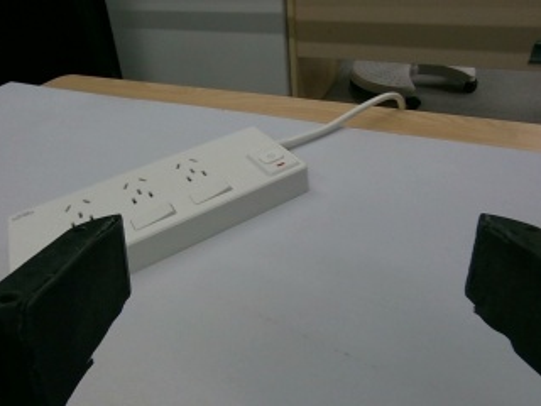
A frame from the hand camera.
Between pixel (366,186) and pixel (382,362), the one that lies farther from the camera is pixel (366,186).
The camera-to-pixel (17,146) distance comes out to 41.0 cm.
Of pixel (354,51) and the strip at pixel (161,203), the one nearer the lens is the strip at pixel (161,203).
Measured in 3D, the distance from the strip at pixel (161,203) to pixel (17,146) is 26.5 cm.
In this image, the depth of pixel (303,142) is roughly 35.4 cm.
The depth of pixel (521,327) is 7.8 cm.
